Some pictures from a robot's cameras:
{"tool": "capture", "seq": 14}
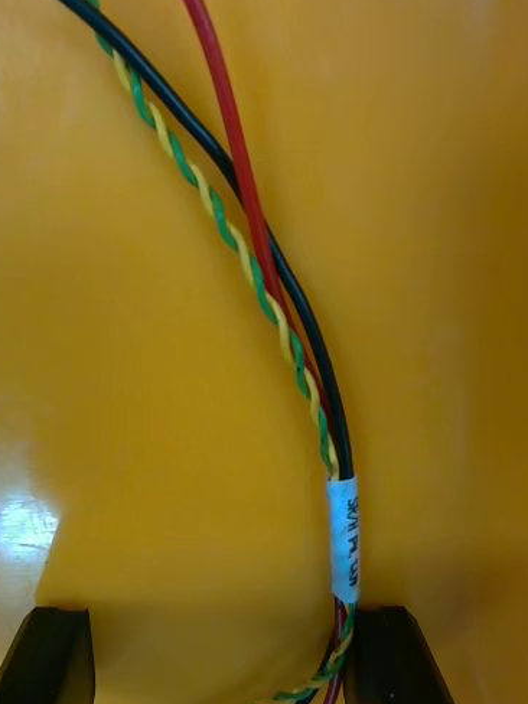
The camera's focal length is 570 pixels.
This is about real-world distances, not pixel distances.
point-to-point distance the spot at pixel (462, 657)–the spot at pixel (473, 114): 9.1 centimeters.
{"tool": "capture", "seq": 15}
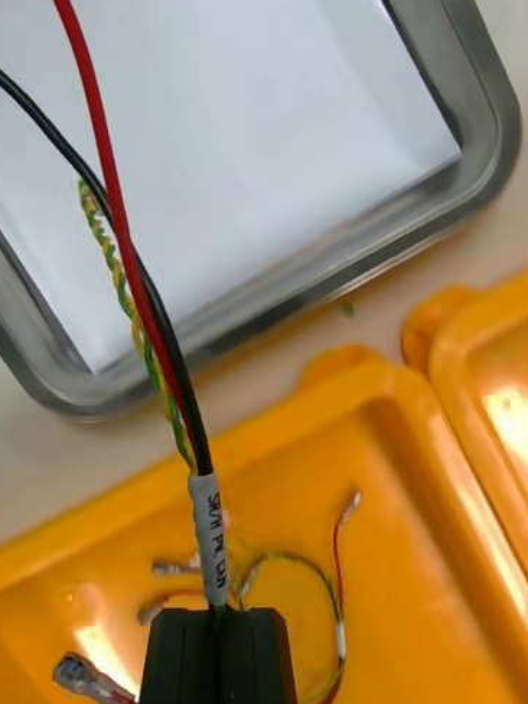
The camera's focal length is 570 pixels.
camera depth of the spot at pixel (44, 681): 34.1 centimeters.
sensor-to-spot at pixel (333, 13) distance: 26.2 centimeters.
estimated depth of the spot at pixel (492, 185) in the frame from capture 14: 7.3 centimeters.
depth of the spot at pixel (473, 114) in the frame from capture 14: 7.0 centimeters.
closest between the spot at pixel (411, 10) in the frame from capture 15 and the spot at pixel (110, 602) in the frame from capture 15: The spot at pixel (411, 10) in the frame from capture 15.
